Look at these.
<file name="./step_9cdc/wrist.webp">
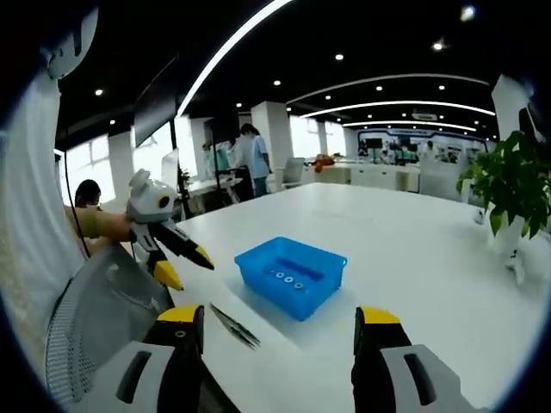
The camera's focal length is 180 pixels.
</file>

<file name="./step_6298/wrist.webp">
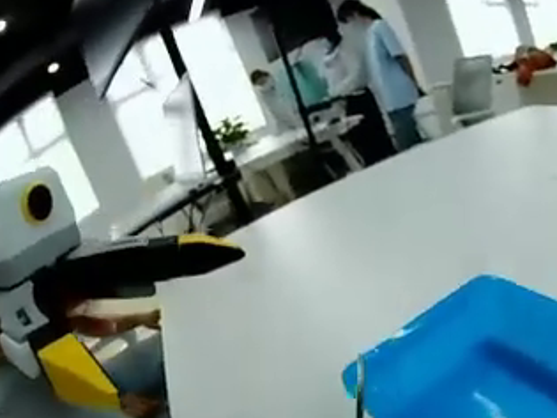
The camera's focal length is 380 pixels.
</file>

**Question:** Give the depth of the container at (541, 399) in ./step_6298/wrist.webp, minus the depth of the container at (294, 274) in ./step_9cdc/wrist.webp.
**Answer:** -0.18 meters

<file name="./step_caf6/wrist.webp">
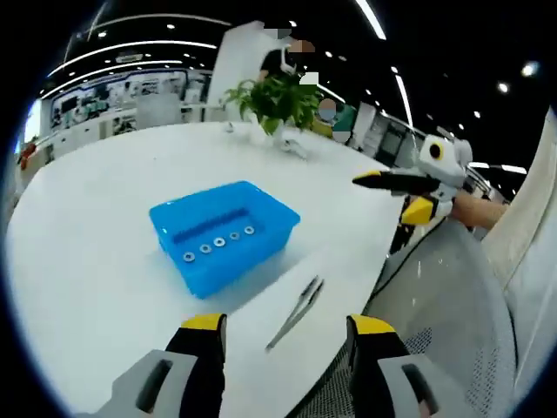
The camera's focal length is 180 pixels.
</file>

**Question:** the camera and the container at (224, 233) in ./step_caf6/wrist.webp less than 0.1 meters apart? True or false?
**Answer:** False

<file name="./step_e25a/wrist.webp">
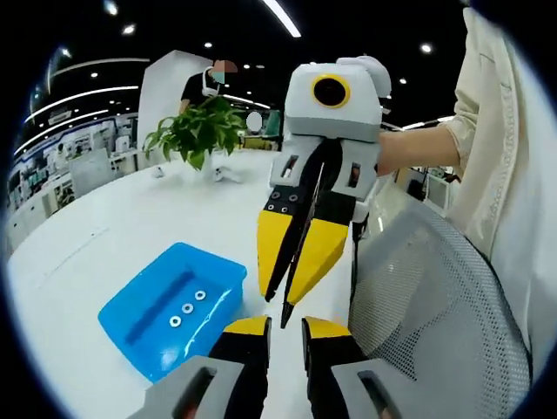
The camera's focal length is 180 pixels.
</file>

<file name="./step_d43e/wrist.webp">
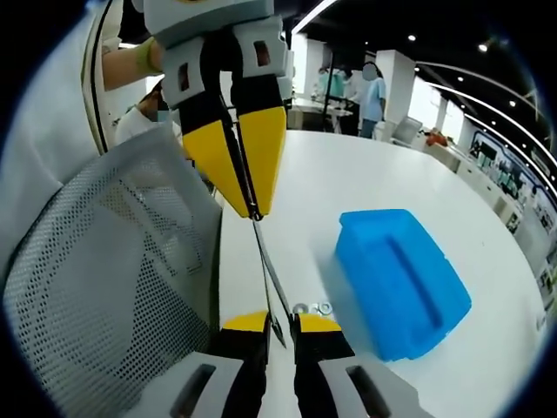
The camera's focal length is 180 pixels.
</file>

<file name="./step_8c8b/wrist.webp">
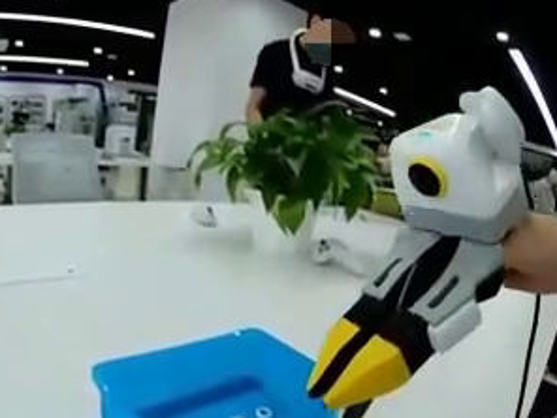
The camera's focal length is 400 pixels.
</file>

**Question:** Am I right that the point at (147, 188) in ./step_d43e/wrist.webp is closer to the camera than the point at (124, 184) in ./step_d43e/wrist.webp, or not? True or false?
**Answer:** False

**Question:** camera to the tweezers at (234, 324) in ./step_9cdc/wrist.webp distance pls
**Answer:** 0.23 meters

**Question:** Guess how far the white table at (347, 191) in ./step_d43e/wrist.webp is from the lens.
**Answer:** 0.33 meters

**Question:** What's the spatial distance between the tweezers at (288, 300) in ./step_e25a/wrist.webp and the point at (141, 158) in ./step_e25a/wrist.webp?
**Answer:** 3.36 meters

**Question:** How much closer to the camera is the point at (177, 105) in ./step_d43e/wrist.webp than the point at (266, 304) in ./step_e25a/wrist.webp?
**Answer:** 0.16 meters

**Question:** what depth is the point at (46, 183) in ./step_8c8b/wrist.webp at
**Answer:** 1.56 meters

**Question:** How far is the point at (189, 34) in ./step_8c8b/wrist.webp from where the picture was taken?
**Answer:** 3.35 meters

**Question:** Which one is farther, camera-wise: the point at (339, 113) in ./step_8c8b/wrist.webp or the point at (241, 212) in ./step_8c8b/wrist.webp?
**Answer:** The point at (241, 212) in ./step_8c8b/wrist.webp

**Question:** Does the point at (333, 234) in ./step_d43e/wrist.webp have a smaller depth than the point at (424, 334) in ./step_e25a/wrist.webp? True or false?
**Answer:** False

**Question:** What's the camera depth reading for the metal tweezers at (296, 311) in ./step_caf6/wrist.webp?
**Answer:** 0.19 meters

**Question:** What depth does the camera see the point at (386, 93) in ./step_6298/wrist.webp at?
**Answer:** 2.18 meters

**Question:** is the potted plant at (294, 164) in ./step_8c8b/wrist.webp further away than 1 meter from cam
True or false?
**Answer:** False

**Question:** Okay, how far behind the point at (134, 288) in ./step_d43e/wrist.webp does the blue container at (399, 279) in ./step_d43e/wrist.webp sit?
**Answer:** 0.07 meters

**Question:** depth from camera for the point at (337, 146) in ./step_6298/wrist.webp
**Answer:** 2.25 meters

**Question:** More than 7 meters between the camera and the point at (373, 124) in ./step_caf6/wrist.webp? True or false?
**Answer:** False

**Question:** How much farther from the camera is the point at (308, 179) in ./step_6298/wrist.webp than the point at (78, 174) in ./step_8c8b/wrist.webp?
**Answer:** 0.88 meters

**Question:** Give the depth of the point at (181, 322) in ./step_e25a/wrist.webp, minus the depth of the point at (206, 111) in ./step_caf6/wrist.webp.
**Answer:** -2.34 meters

